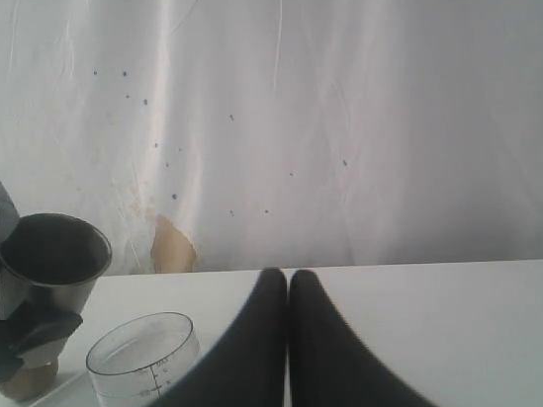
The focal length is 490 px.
Check whether the distance from the camera to the spot at (240, 138) exceeds 55 cm.

Yes

Need to know the nearer one: the spot at (212, 157) or the spot at (410, 289).

The spot at (410, 289)

Roughly how far is the spot at (417, 129) from the spot at (187, 218) in the actual scene?

About 46.0 cm

quick q: the spot at (434, 40) under 50 cm from the cam?

No

How far apart, point to point, are the spot at (232, 31) and the spot at (212, 157)?

About 22.5 cm

Hey, which is nearer the camera, the spot at (187, 218) or the spot at (232, 31)?

The spot at (232, 31)

the depth at the spot at (417, 129)?

About 78.1 cm

